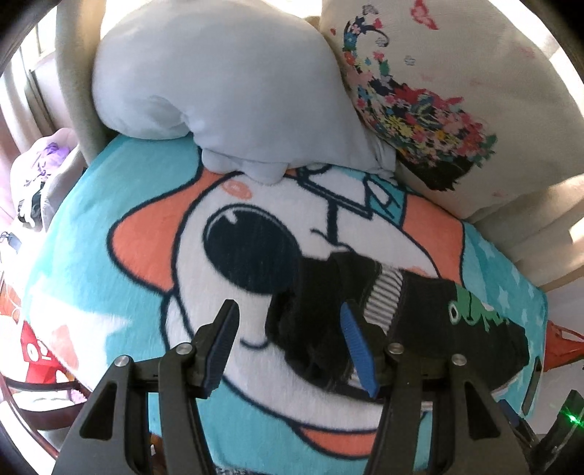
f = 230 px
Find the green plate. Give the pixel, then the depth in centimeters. can't see any green plate
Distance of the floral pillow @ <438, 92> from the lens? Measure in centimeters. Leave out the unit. 12.8
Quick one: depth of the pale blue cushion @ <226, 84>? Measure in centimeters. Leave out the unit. 15.3
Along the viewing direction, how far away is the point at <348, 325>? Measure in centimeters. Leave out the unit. 10.2
